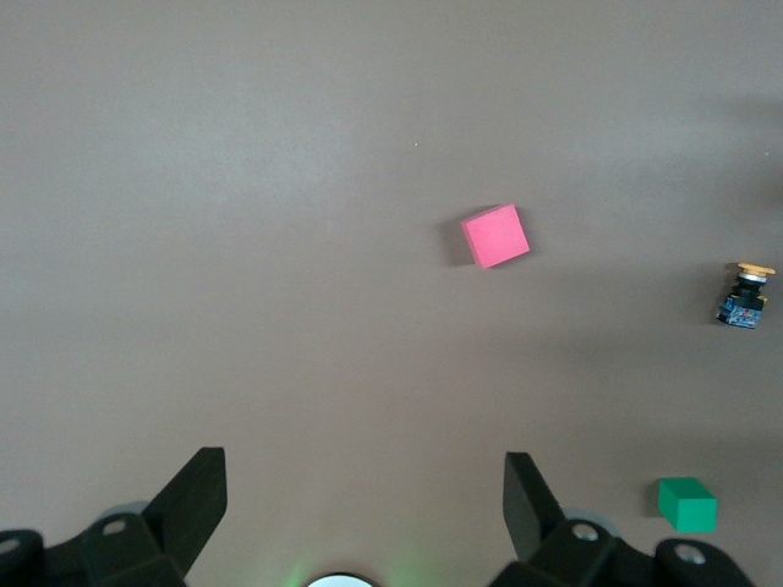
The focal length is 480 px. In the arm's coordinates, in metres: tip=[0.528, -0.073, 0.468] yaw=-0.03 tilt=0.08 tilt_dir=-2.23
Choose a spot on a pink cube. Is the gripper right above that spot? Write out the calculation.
Pink cube: pixel (493, 231)
Where the gripper would land: (403, 293)
Offset right in the image ~ 0.109 m
Offset up in the image ~ 0.078 m
Image right, in the arm's axes = (cos(yaw), sin(yaw)) = (cos(-0.03), sin(-0.03)) = (1.000, -0.030)
Image up, in the arm's axes = (-sin(yaw), cos(yaw)) = (0.030, 1.000)
Move = offset right * image right + offset up * image up = 0.109 * (1.000, -0.030) + 0.078 * (0.030, 1.000) = (0.111, 0.075) m
New position = tip + move = (0.528, -0.073) + (0.111, 0.075) = (0.639, 0.002) m
Distance to move = sqrt(0.111**2 + 0.075**2) = 0.134 m
Lined up (within 0.02 m)? 0.134 >= 0.02, so no
